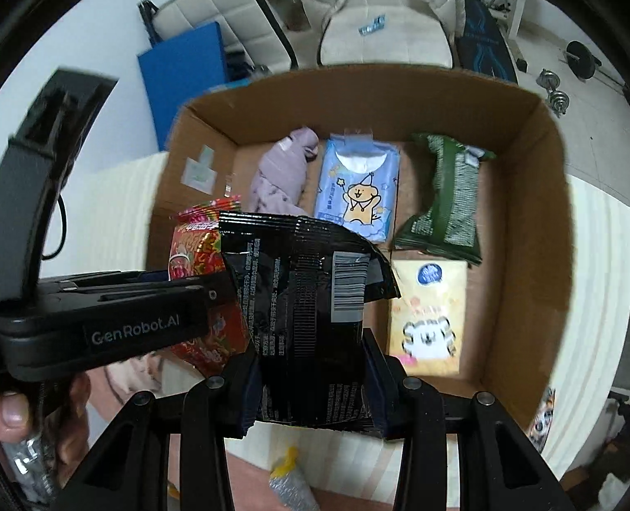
Input: Which is nearer to us in this shot, point [482, 193] or point [134, 223]?
Output: Point [482, 193].
Input: State how much farther from the camera point [470, 279] is than point [183, 265]. Roughly is fine.
Output: Roughly 36 mm.
Input: I want the one farther from the camera, point [139, 182] or point [427, 180].
Output: Point [139, 182].
Input: how far away is point [258, 437] from the camera in this shot
Roughly is fine.
Output: Roughly 248 mm.
